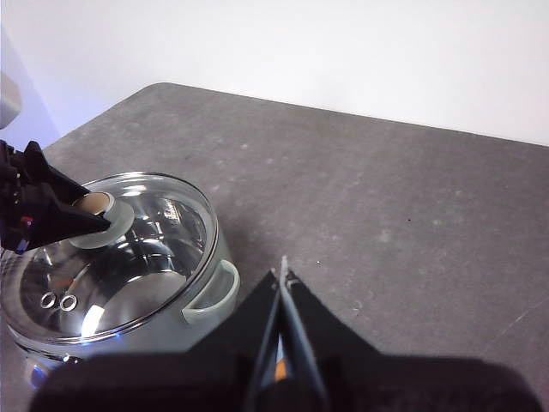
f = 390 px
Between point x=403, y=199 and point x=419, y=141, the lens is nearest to point x=403, y=199.
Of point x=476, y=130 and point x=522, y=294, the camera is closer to point x=522, y=294.
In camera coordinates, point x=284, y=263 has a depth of 56.1 cm.
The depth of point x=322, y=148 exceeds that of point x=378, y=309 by 27.9 cm.
